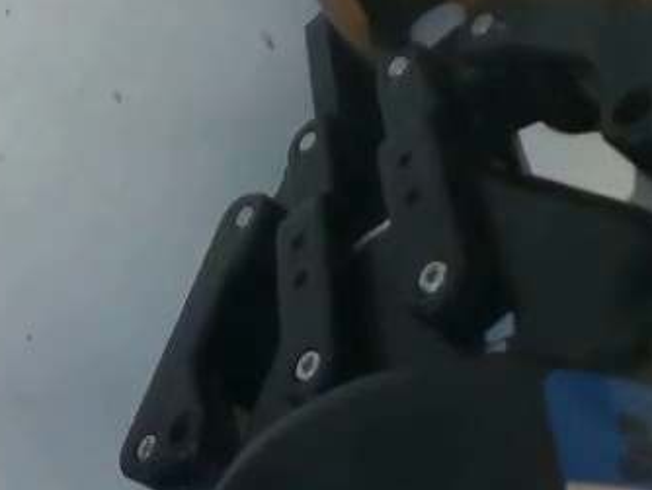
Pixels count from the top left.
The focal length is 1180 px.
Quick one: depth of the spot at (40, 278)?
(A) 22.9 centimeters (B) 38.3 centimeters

B

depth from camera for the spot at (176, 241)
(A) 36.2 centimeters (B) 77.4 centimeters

A

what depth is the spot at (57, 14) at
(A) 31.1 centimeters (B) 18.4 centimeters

A

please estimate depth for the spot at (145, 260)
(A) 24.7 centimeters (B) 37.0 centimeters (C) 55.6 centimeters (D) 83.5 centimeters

B

